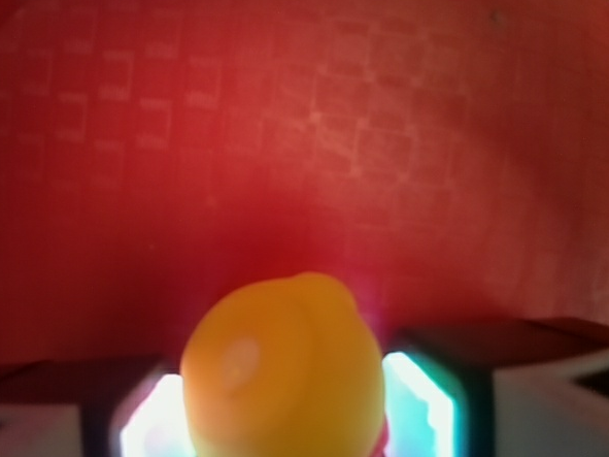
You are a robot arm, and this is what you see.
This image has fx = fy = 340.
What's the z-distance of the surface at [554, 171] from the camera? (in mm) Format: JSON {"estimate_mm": 60}
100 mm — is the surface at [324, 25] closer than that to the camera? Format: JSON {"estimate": true}
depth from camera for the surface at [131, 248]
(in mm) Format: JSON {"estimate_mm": 59}
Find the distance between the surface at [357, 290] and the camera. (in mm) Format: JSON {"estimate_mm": 62}
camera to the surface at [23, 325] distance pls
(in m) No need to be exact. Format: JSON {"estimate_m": 0.06}
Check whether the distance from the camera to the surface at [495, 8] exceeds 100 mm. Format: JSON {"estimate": false}
